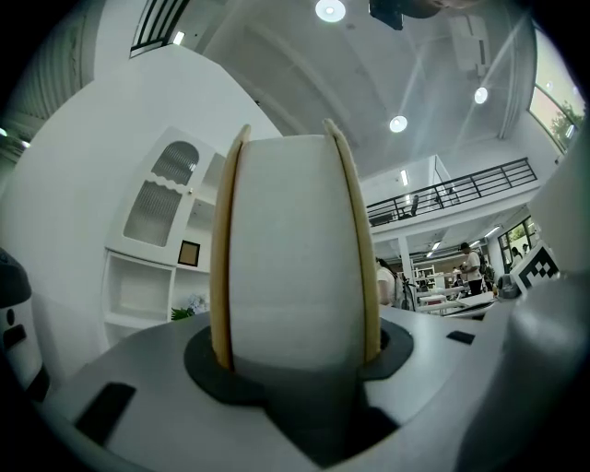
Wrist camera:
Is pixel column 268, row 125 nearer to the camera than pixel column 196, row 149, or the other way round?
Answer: pixel column 196, row 149
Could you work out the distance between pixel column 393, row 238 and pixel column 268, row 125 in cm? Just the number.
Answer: 406.7
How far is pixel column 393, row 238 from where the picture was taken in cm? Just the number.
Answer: 356.7
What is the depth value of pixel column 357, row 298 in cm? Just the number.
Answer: 7.1
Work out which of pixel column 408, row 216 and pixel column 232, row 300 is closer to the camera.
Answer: pixel column 232, row 300
